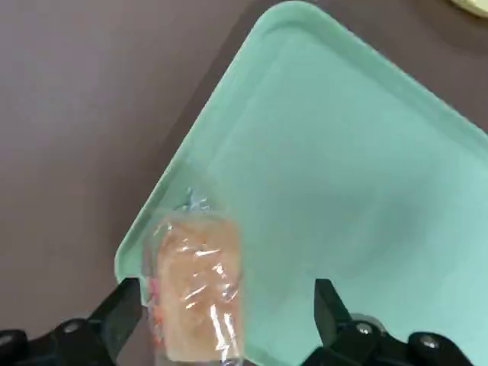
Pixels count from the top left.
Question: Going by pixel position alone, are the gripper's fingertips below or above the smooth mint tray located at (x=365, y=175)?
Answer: Below.

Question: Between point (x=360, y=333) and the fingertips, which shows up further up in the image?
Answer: The fingertips.

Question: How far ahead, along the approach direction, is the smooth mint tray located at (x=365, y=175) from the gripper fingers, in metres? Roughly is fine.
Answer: About 0.10 m.

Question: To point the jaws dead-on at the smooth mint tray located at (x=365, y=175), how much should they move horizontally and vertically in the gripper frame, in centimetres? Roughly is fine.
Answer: Right 11 cm, up 5 cm.

